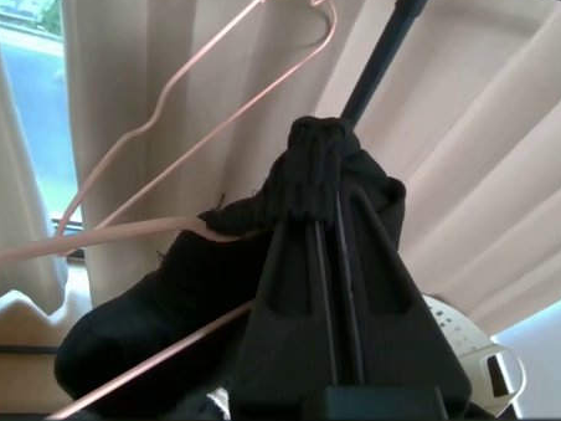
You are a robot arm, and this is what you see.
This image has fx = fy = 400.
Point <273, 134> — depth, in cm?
65.4 cm.

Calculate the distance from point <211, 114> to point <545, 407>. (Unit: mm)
1328 mm.

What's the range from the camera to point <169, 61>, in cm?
55.6 cm.

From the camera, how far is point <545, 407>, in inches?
47.1 in.

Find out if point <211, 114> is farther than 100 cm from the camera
No.

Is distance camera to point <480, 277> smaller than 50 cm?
No.

